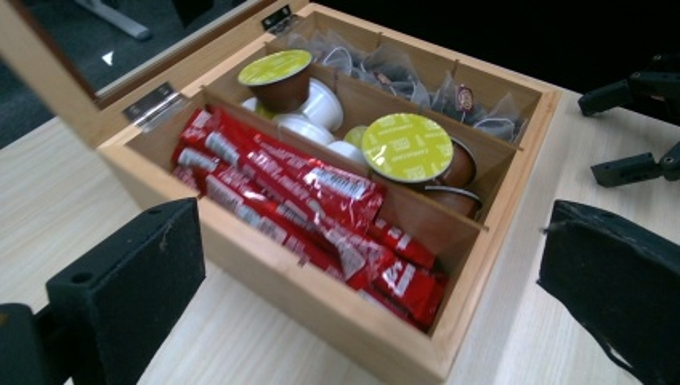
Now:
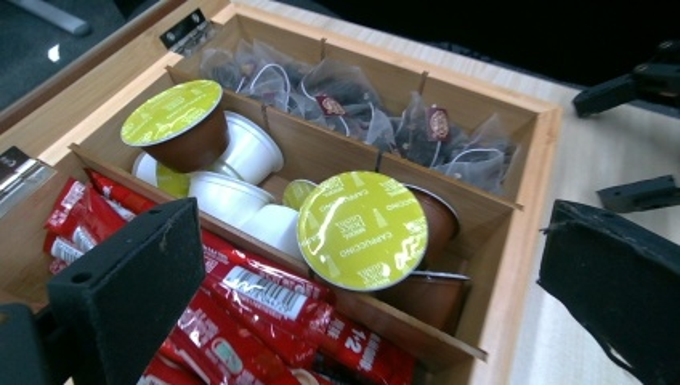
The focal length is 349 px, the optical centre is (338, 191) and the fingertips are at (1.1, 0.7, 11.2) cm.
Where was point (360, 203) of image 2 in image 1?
[407, 131]
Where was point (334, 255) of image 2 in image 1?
[387, 159]
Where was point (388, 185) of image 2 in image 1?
[427, 123]
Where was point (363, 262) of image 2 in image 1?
[407, 164]
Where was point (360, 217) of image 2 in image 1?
[406, 139]
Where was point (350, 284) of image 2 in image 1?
[398, 177]
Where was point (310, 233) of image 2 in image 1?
[371, 146]
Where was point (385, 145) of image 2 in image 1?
[423, 108]
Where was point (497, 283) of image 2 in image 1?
[499, 192]
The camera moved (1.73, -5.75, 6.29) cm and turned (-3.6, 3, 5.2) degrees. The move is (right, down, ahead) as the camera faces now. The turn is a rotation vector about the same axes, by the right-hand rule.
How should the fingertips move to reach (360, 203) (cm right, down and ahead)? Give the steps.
Match in image 1: (407, 131)
Lens distortion: small
Corrected for the turn = (407, 131) rotated by (3.6, -3, -5.2) degrees = (382, 104)
Parallax in y = 104 − 203 = -99 px
Pixels from centre = 104 − 191 = -87 px
Depth = (focal length × move down − pixels from centre × move ahead) / parallax = (349 × (-5.75) − (-87) × 6.29) / (-99) = (-2006.75 − (-547.23)) / (-99) = -1459.52 / (-99) = 14.7 cm
Right of the camera = (x − centre x) × depth / focal length = (360 − 338) × 14.7 / 349 = 0.9 cm
Down from the camera = (y − centre y) × depth / focal length = (203 − 191) × 14.7 / 349 = 0.5 cm
Offset = (right, down, depth) − fingertips = (0.9, 0.5, 14.7) − (1.1, 0.7, 11.2) = (-0.2, -0.2, 3.5) cm
Between the fingers? no
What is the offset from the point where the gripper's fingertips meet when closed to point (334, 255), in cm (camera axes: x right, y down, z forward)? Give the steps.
Match in image 1: (387, 159)
Lens distortion: small
Corrected for the turn = (387, 159) rotated by (3.6, -3, -5.2) degrees = (365, 133)
Parallax in y = 133 − 255 = -122 px
Pixels from centre = 133 − 191 = -58 px
Depth = (focal length × move down − pixels from centre × move ahead) / parallax = (349 × (-5.75) − (-58) × 6.29) / (-122) = (-2006.75 − (-364.82)) / (-122) = -1641.93 / (-122) = 13.5 cm
Right of the camera = (x − centre x) × depth / focal length = (334 − 338) × 13.5 / 349 = -0.2 cm
Down from the camera = (y − centre y) × depth / focal length = (255 − 191) × 13.5 / 349 = 2.5 cm
Offset = (right, down, depth) − fingertips = (-0.2, 2.5, 13.5) − (1.1, 0.7, 11.2) = (-1.3, 1.8, 2.3) cm
Between the fingers? no
